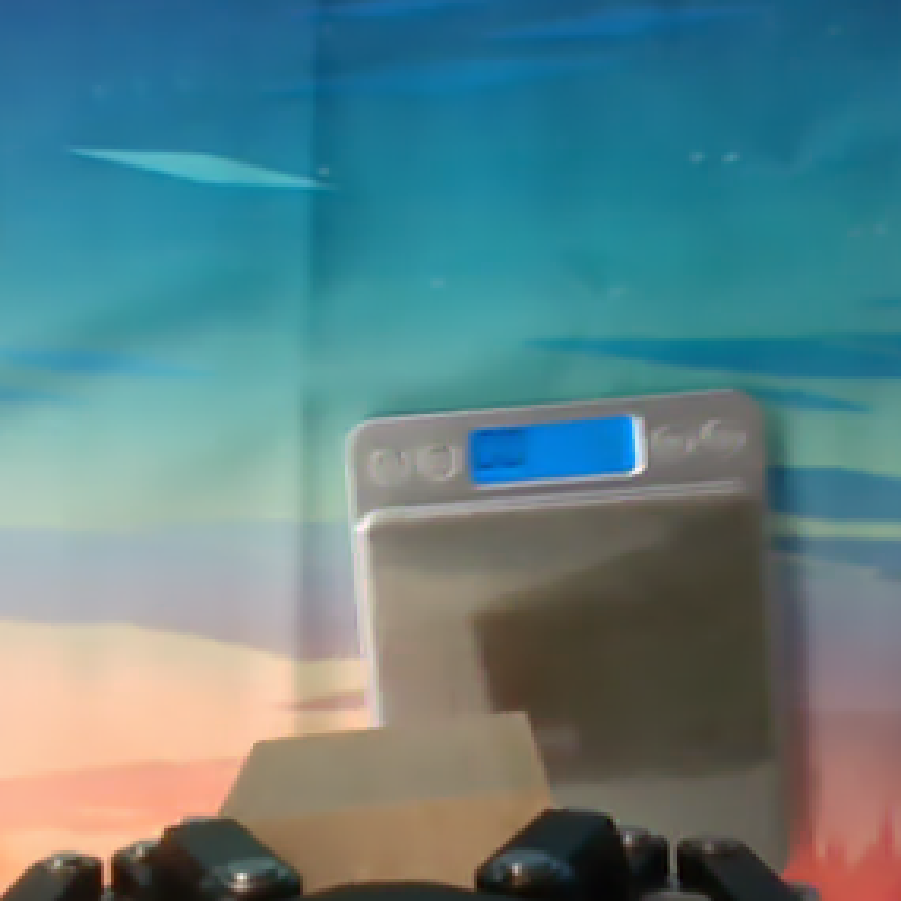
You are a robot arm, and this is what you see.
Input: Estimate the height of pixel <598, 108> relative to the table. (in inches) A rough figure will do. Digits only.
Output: 0
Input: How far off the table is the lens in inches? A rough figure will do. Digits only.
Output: 15
